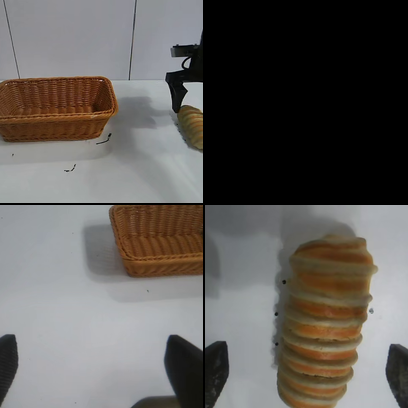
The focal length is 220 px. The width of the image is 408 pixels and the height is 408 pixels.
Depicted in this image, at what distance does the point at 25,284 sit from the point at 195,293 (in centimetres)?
36.3

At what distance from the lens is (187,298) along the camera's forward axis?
45.7 centimetres

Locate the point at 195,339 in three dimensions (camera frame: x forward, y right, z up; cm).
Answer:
(40.6, 17.0, -5.9)

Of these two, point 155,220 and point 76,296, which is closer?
point 76,296

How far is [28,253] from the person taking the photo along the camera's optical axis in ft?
1.73

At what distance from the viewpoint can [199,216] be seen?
53.8 centimetres

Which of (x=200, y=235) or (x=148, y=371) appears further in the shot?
(x=200, y=235)

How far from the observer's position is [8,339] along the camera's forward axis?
0.11 metres

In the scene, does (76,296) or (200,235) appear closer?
(76,296)

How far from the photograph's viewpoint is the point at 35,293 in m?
0.46

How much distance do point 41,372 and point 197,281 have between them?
36.9 cm

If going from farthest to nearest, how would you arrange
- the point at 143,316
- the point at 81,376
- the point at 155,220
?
the point at 155,220
the point at 143,316
the point at 81,376

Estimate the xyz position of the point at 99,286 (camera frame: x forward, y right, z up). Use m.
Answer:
(0.472, -0.005, 0.044)

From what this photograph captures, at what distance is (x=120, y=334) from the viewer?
0.41 meters

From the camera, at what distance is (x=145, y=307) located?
441 mm

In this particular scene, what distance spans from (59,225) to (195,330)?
0.43 meters

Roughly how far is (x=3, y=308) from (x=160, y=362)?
1.035 feet

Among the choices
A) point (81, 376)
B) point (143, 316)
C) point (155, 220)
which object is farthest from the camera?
point (155, 220)

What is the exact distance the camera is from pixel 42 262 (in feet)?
1.68

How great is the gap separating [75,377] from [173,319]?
21.2cm

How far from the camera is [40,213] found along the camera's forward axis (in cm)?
61.4

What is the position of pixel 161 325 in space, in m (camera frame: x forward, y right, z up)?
(0.419, 0.113, -0.035)

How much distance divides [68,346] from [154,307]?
0.607 ft
